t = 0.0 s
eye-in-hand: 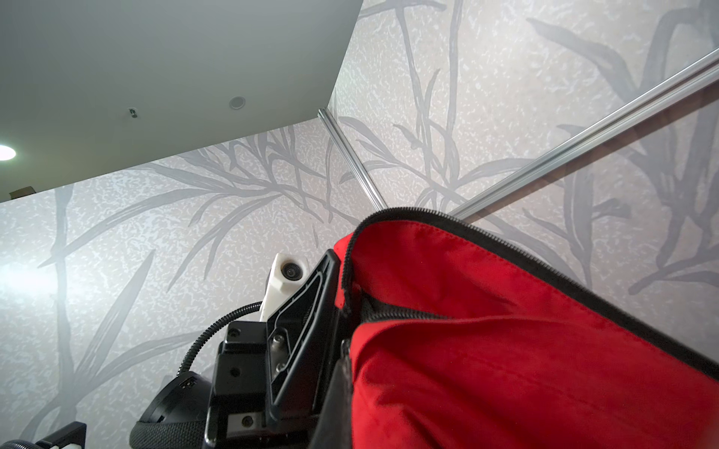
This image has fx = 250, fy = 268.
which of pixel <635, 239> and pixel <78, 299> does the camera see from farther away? Pixel <78, 299>
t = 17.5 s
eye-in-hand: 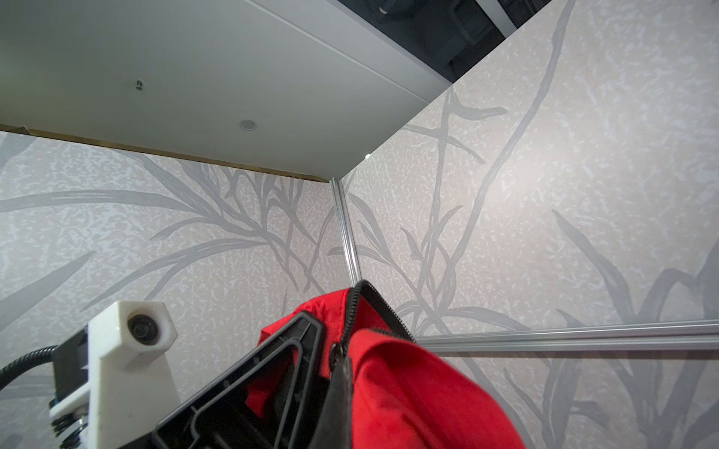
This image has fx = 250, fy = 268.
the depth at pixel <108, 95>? Around 164.2 cm
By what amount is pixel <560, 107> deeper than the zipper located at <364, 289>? Around 32.7 cm
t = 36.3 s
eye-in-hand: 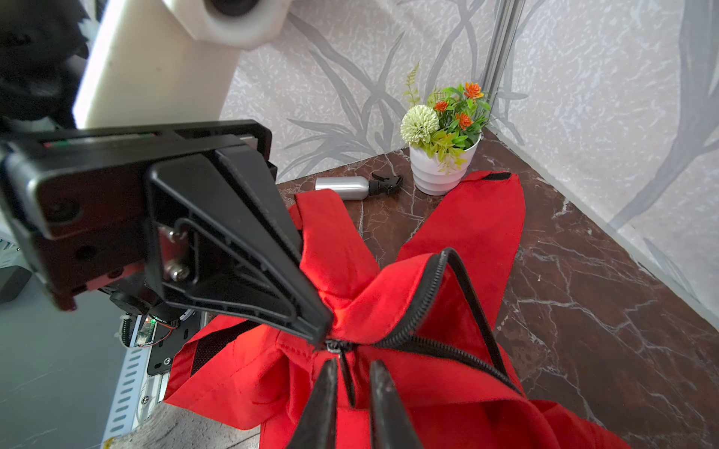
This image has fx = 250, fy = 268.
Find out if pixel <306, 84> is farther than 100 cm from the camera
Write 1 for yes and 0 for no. 0
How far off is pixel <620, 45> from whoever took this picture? Around 39.2 cm
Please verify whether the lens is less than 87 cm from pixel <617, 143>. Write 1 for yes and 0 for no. 1
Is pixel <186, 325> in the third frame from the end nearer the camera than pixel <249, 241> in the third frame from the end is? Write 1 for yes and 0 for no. 1
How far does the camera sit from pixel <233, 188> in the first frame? Around 74.8 cm
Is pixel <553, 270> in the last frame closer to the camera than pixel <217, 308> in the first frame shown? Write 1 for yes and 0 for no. 1
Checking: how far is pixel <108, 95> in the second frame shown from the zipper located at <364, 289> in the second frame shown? Around 233.8 cm
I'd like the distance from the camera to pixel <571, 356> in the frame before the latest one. Around 44.8 cm
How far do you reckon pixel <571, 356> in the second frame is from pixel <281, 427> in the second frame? Around 56.1 cm
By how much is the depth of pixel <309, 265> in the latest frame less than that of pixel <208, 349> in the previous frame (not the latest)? 46.8 cm
